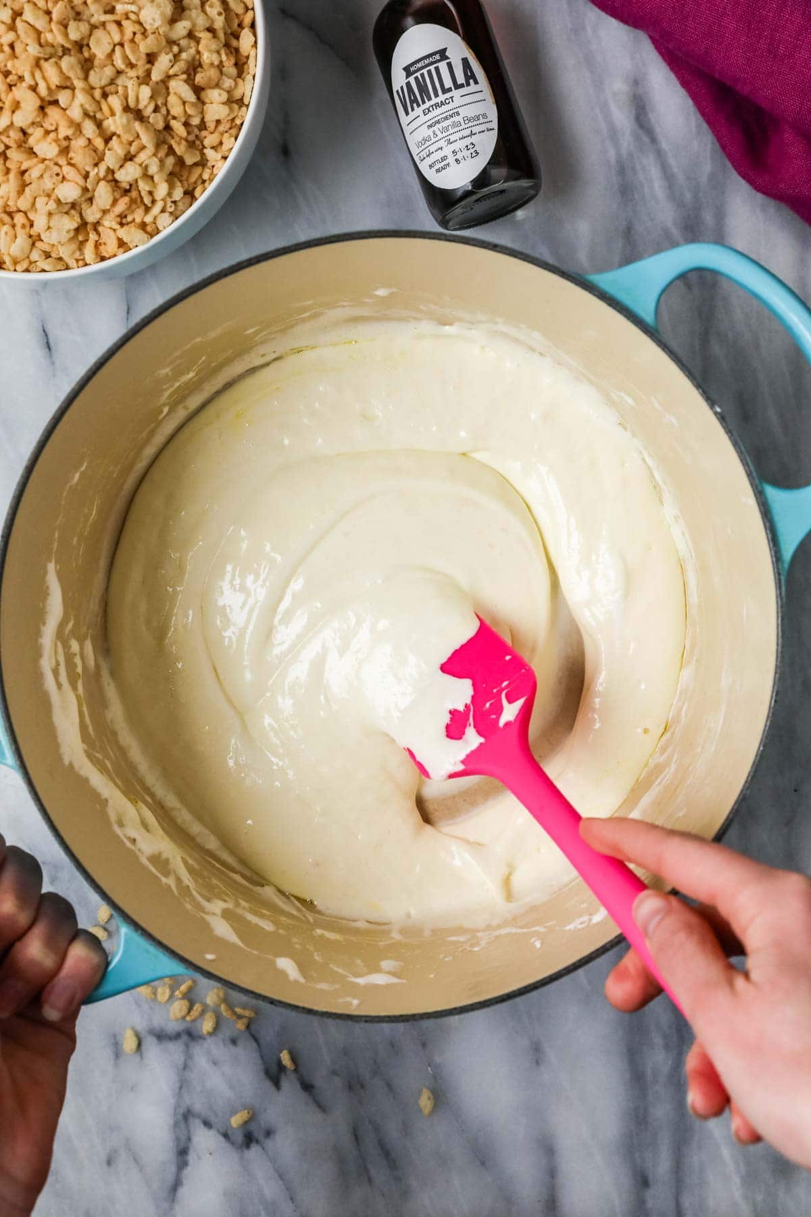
Question: How long is the bottle label, measured along its longest visible side, in cm?
Answer: 5.5

Question: The bottle label: how wide, in cm?
Answer: 3.2

Question: Quick check: the pink silicone spatula wider than 2.6 cm?
Answer: yes

Question: how far between the teal pot handle at (133, 964) and the pink spatula handle at (578, 851)
Report lengths in cm.
Answer: 14.4

